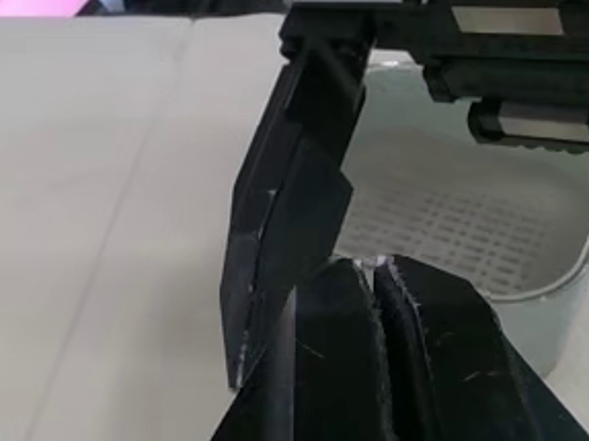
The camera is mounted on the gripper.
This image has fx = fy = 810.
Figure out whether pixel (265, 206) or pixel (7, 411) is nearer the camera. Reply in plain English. Pixel (265, 206) is nearer the lens.
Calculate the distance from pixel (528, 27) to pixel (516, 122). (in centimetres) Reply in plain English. Approximately 3.5 centimetres.
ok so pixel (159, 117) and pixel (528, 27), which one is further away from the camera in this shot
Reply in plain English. Pixel (159, 117) is the farther one.
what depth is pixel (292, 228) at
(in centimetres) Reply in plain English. Maybe 14.9 centimetres.
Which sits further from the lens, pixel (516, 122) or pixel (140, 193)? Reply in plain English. Pixel (140, 193) lies farther out.
